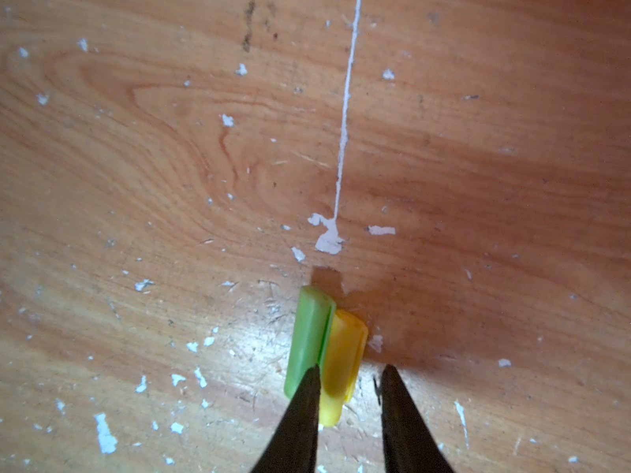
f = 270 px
Question: fingertips to the left of the green cap at column 308, row 335? Format: JSON
Answer: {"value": false}

Question: From the yellow cap at column 344, row 360, in which camera directions and by how much does the green cap at column 308, row 335 lie? Left/right, up/down, forward/back please. Give it in centimetres. Use signs: + is right and up and forward. Format: JSON
Answer: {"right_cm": -1.3, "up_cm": 0.8, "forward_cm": 0.1}

